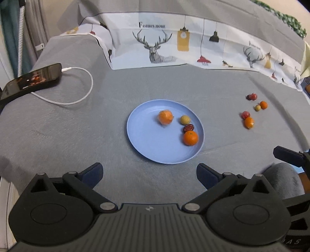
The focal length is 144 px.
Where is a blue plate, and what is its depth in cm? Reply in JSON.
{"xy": [139, 139], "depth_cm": 34.0}
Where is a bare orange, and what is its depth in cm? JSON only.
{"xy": [191, 138], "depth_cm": 33.5}
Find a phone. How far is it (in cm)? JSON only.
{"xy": [32, 77], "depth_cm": 21.4}
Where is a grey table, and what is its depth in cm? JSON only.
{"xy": [96, 120], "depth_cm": 30.5}
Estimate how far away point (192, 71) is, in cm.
54.6
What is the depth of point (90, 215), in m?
0.051
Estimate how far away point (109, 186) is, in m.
0.260
